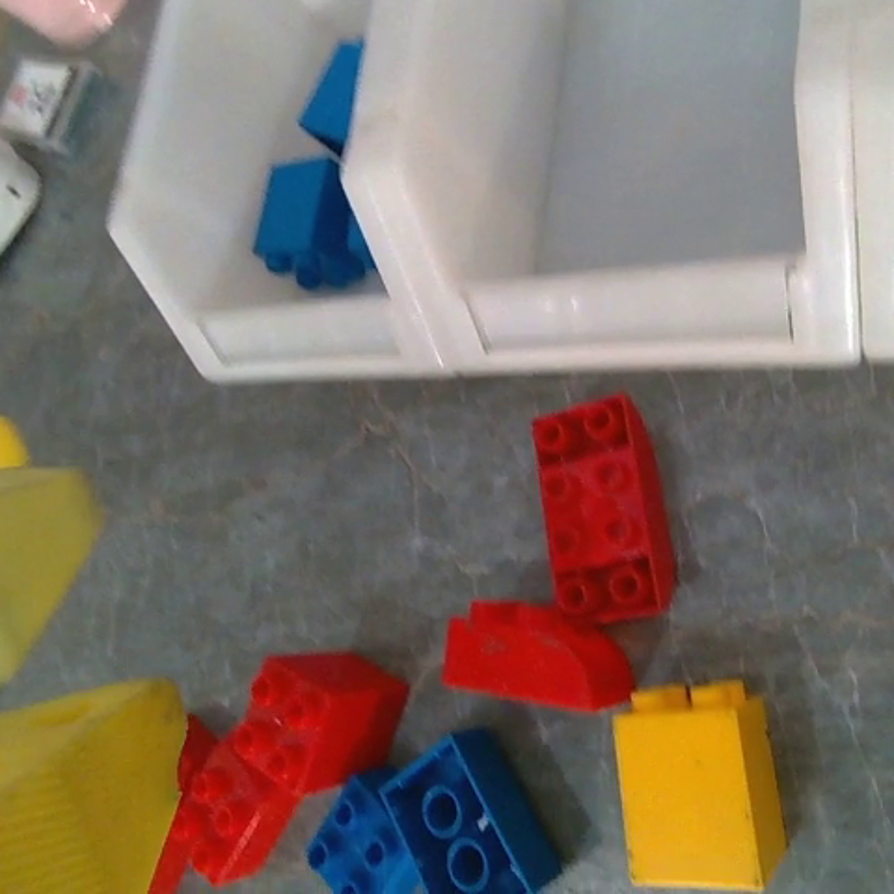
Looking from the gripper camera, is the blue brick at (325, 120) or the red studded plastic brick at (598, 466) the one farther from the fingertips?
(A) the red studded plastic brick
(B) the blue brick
B
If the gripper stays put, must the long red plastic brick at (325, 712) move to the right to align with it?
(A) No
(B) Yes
B
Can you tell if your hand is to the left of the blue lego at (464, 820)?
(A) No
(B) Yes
A
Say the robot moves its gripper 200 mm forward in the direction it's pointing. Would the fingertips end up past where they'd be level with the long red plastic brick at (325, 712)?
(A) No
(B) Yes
B
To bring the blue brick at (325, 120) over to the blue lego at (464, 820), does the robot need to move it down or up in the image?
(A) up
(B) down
B
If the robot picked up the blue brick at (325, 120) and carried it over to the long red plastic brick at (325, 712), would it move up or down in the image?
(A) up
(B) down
B
